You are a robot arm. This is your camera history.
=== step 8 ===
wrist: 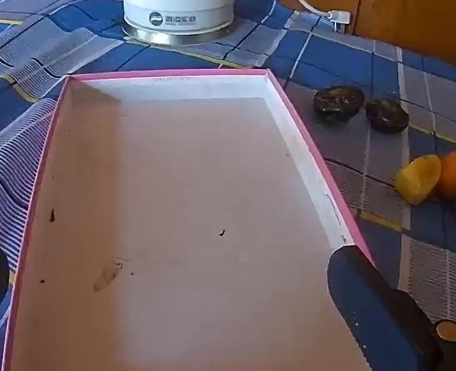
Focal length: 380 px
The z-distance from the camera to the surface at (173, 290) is 209 millimetres.
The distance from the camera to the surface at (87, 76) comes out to 312 millimetres.
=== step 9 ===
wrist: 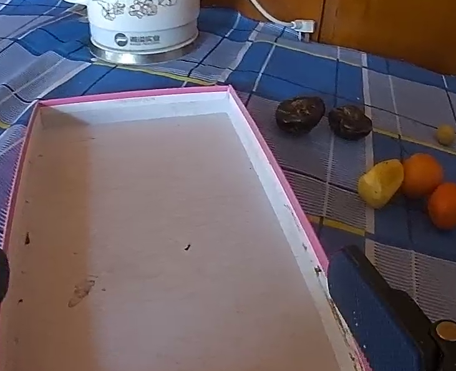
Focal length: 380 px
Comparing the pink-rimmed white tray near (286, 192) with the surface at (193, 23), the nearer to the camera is the pink-rimmed white tray near (286, 192).
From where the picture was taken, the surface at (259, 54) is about 487 millimetres away.
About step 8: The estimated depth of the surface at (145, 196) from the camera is 255 millimetres.
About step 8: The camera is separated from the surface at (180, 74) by 328 millimetres.
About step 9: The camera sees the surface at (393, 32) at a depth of 534 millimetres.
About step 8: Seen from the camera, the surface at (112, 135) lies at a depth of 296 millimetres.
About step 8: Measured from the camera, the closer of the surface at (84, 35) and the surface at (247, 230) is the surface at (247, 230).
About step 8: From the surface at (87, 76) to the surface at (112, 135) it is 66 millimetres.
